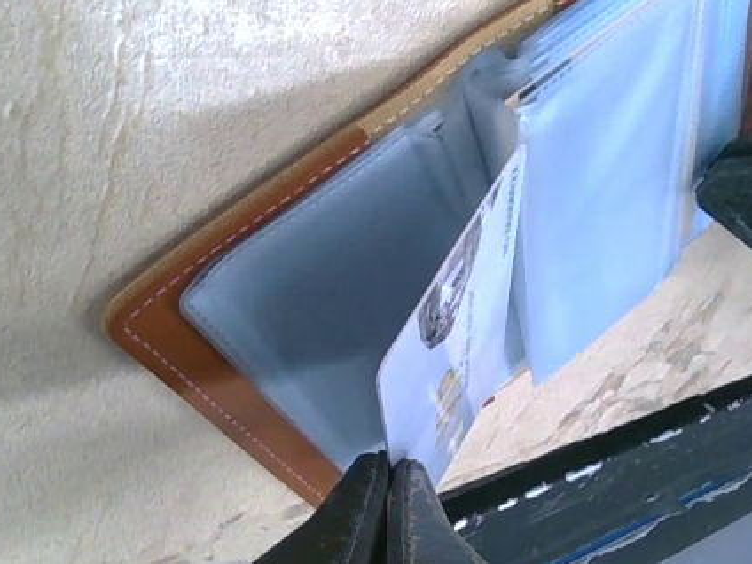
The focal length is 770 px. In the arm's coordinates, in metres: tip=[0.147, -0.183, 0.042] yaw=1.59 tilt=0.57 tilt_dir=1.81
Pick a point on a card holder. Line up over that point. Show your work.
Card holder: pixel (611, 77)
Spot straight below the gripper: (322, 379)
Error right in the picture ≈ 0.063 m
Error up in the picture ≈ 0.058 m
Picture right, in the arm's axes = (cos(yaw), sin(yaw)) = (cos(1.59), sin(1.59)) = (-0.019, 1.000)
Picture up, in the arm's axes = (-sin(yaw), cos(yaw)) = (-1.000, -0.019)
Move = error right · picture right + error up · picture up = 0.063 · (-0.019, 1.000) + 0.058 · (-1.000, -0.019) = (-0.059, 0.062) m
New position = tip + move = (0.147, -0.183) + (-0.059, 0.062) = (0.088, -0.121) m
Length of the move = √((-0.059)² + 0.062²) = 0.086 m
Lined up already (within 0.02 m)? 0.086 ≥ 0.02, so no
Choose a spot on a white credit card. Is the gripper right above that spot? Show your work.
White credit card: pixel (444, 373)
Spot straight below the gripper: (322, 379)
Error right in the picture ≈ 0.011 m
Error up in the picture ≈ 0.021 m
Picture right, in the arm's axes = (cos(yaw), sin(yaw)) = (cos(1.59), sin(1.59)) = (-0.019, 1.000)
Picture up, in the arm's axes = (-sin(yaw), cos(yaw)) = (-1.000, -0.019)
Move = error right · picture right + error up · picture up = 0.011 · (-0.019, 1.000) + 0.021 · (-1.000, -0.019) = (-0.021, 0.011) m
New position = tip + move = (0.147, -0.183) + (-0.021, 0.011) = (0.126, -0.172) m
Length of the move = √((-0.021)² + 0.011²) = 0.024 m
Lined up (within 0.02 m)? 0.024 ≥ 0.02, so no
